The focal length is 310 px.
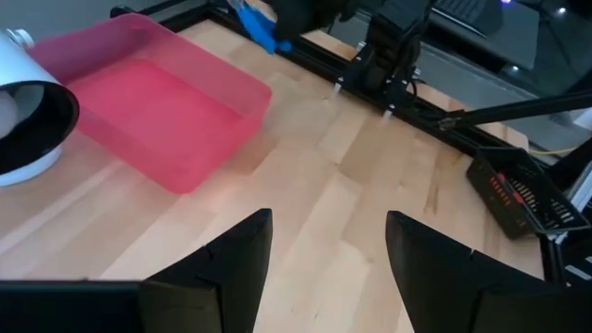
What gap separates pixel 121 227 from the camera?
1.040ft

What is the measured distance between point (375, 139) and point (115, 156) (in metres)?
0.387

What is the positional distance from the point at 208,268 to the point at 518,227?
506 millimetres

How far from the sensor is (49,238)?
0.959 ft

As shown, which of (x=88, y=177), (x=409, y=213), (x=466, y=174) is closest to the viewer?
(x=88, y=177)

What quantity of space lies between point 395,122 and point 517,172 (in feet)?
0.747

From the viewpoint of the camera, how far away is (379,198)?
0.438m

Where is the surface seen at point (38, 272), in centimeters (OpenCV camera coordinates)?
(-23.1, 9.5, 27.2)

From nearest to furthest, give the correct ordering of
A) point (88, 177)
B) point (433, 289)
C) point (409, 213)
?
point (433, 289) → point (88, 177) → point (409, 213)

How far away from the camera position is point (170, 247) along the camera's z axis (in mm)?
317

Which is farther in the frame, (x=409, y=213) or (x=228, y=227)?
(x=409, y=213)

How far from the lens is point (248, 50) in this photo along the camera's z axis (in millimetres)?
596

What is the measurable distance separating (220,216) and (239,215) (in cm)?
2.2

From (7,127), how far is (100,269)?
148mm

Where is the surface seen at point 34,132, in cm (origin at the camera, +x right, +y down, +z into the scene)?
(-25.4, -3.3, 29.5)

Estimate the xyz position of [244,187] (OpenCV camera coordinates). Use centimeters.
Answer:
(-6.6, 2.7, 38.9)

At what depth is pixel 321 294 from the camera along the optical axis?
326 millimetres

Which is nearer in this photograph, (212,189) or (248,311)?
(248,311)

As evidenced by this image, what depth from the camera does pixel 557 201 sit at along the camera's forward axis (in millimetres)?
467

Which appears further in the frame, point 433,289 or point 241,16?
point 241,16

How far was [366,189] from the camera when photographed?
44.1 cm

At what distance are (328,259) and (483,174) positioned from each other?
30.9cm

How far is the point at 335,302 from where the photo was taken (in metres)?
0.324
